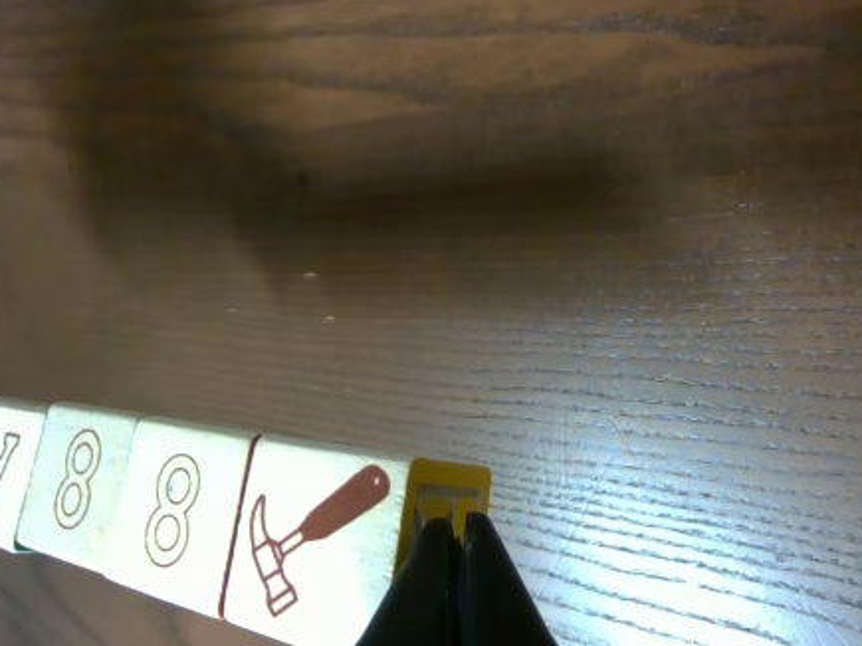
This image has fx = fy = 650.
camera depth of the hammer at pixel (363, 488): 0.104 metres
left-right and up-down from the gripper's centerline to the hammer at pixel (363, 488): left by 0.012 metres and up by 0.005 metres
